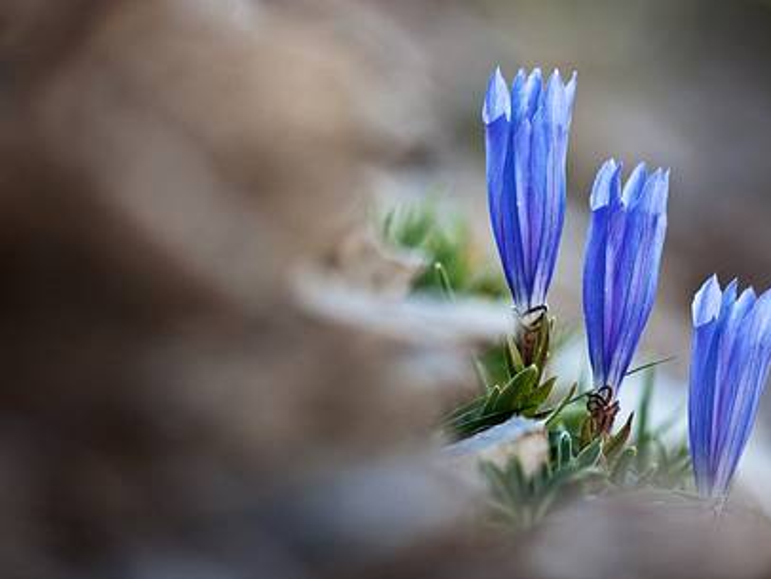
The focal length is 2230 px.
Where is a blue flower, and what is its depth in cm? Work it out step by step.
Location: (526, 177)
Endpoints: (525, 312), (530, 73)
Apparent size = sqrt((530 - 525)^2 + (312 - 73)^2) = 239 px
Physical size: about 2.9 cm
Depth = focal length * physical size / apparent size = 2230 * 2.9 / 239 = 27.1 cm
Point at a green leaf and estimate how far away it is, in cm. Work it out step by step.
Location: (644, 420)
Endpoints: (642, 469), (650, 371)
Apparent size = sqrt((650 - 642)^2 + (469 - 371)^2) = 98 px
Physical size: about 1.4 cm
Depth = focal length * physical size / apparent size = 2230 * 1.4 / 98 = 31.9 cm
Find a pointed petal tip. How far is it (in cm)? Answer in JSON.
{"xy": [496, 99], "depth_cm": 26.3}
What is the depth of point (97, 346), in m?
0.253
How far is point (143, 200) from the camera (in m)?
0.266
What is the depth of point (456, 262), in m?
0.382
